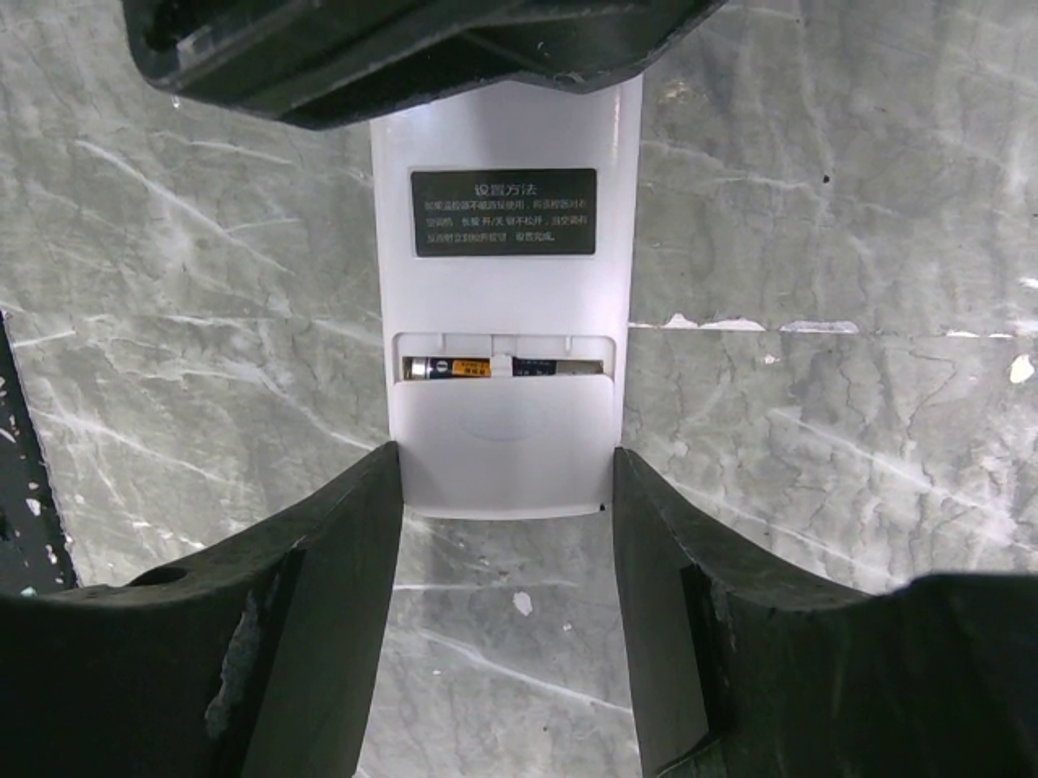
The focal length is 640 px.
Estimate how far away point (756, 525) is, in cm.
17.3
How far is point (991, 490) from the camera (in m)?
0.166
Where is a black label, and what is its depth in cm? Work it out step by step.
Position in the image: (471, 211)
Endpoints: (414, 214), (596, 211)
Size in pixels = √((596 - 414)² + (214 - 211)²) = 182 px
Physical size ≈ 3.7 cm
Distance = focal length · physical size / size in pixels = 640 · 3.7 / 182 = 13.0 cm
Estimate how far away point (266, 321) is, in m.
0.158
